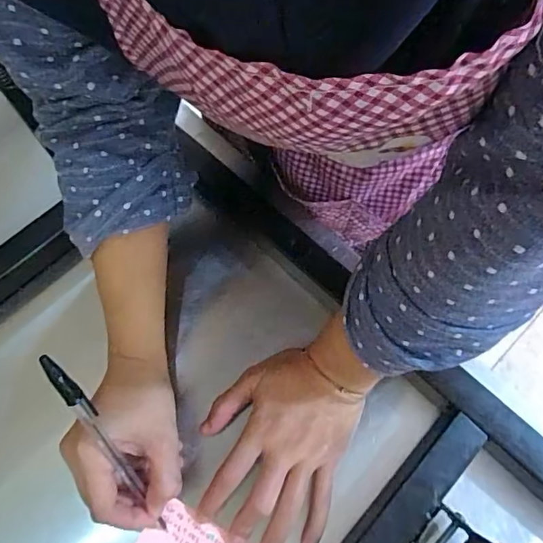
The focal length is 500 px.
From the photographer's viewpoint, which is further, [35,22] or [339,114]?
[35,22]

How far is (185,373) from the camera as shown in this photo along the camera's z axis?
0.424 metres

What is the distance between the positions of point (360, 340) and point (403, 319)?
0.046 meters

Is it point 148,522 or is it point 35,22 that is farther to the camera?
point 148,522

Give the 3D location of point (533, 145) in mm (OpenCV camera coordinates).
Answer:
(98, -47, 186)

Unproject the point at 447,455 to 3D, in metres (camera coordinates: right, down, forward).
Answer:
(0.128, 0.133, 0.373)

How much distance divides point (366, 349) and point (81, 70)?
9.73 inches

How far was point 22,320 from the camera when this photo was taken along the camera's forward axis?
455 mm

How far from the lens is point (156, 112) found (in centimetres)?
35.2

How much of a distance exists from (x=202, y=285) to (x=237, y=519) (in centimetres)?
19.0

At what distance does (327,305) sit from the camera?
42.9 centimetres

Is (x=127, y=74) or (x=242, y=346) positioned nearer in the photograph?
(x=127, y=74)

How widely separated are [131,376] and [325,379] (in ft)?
0.473

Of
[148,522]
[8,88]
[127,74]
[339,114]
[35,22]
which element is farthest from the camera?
[8,88]

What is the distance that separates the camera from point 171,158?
36.2 cm

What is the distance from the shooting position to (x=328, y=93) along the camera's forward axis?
0.519 ft

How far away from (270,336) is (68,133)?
0.740ft

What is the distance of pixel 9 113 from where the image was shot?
20.07 inches

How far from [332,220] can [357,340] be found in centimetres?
19.0

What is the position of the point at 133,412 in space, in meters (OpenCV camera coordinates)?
(-0.096, 0.098, 0.353)

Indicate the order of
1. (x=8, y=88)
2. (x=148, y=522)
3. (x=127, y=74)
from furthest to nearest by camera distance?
(x=8, y=88) > (x=148, y=522) > (x=127, y=74)

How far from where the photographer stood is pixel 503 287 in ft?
0.800

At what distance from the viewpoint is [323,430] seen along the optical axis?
0.383 meters
